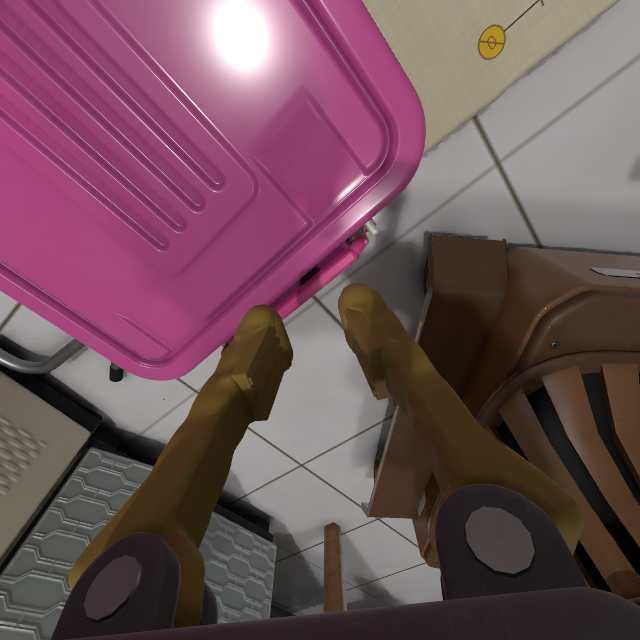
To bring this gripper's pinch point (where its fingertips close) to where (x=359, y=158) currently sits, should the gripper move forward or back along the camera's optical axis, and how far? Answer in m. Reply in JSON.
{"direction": "forward", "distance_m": 0.043}

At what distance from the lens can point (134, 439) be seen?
0.68 m

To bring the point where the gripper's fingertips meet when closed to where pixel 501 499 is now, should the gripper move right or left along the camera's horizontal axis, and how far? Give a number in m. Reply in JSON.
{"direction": "right", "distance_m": 0.032}

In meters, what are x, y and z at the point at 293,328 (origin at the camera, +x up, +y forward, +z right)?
(-0.014, 0.536, -0.044)

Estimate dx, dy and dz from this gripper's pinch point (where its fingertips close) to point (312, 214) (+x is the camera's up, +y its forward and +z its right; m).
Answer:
(0.067, 0.062, -0.002)

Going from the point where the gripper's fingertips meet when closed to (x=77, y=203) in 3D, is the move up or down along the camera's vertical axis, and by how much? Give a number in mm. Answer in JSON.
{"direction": "up", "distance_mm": 70}

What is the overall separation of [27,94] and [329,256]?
0.18m

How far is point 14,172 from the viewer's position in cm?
18.2

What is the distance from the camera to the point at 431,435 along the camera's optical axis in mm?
70

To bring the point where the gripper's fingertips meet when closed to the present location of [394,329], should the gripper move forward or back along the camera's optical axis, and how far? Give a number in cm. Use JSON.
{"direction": "back", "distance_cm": 3.2}

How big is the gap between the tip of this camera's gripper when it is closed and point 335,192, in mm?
96

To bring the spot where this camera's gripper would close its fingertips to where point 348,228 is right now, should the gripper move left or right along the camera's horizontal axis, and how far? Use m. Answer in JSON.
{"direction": "right", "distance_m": 0.020}

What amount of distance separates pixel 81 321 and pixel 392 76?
0.25m

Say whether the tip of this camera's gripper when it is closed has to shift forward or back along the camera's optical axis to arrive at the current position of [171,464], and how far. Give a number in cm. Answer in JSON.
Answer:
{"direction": "back", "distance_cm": 5.7}

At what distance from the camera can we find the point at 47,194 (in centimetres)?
18.8

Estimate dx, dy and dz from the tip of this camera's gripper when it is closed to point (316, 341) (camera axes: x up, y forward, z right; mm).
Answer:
(-34, 414, -4)

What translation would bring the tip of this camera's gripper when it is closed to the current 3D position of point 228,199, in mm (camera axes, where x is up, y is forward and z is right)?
(72, 52, -51)

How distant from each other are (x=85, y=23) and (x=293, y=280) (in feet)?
0.51

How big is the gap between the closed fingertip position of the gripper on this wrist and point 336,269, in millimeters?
78

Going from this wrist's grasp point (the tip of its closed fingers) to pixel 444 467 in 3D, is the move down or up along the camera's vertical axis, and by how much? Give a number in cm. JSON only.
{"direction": "down", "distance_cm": 2.7}
